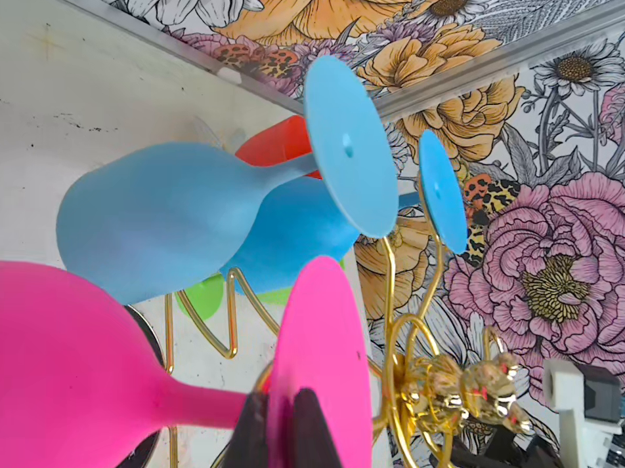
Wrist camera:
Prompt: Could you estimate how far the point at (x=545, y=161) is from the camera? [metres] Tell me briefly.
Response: Its depth is about 0.762 meters.

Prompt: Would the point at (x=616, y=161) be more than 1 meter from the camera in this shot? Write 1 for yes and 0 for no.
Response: 0

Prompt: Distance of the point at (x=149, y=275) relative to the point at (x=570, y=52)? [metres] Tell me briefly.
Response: Close to 0.789 meters.

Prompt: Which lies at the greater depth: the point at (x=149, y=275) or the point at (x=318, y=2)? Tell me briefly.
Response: the point at (x=318, y=2)

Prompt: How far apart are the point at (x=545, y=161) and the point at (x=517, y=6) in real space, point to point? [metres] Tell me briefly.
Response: 0.244 meters

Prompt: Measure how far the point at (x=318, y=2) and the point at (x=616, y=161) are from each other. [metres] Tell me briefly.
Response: 0.518 meters

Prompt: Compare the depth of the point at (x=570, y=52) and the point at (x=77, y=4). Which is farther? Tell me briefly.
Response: I'd go with the point at (x=570, y=52).

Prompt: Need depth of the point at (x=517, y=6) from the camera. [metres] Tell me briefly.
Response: Somewhere near 0.658 meters.

